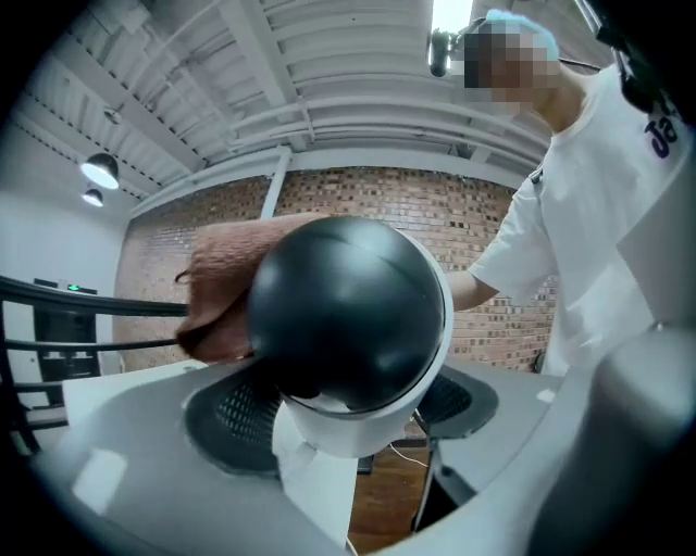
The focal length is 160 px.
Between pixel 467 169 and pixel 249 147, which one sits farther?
pixel 249 147

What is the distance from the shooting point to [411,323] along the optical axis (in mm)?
74

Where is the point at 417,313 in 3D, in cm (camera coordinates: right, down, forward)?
(3.4, 1.9, 7.5)

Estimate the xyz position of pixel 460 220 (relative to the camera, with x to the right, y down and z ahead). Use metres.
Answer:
(0.947, -0.445, 1.178)

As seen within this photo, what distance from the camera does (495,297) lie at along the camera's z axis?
103.1cm

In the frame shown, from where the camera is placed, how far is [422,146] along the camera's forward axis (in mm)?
1507

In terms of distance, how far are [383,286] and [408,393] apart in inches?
2.57

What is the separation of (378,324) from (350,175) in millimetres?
1623

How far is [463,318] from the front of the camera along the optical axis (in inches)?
41.22

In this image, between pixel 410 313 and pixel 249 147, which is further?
pixel 249 147

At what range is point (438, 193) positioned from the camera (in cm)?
124.4

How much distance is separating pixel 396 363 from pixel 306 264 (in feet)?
0.217

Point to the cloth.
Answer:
(223, 285)

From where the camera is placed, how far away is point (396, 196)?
129.4 cm

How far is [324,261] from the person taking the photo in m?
0.077

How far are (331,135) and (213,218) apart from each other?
1.688m

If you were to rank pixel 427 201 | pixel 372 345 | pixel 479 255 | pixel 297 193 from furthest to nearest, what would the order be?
pixel 297 193 > pixel 427 201 > pixel 479 255 > pixel 372 345

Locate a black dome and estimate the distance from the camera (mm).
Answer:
(346, 312), 73 mm

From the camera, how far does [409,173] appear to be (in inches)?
51.83
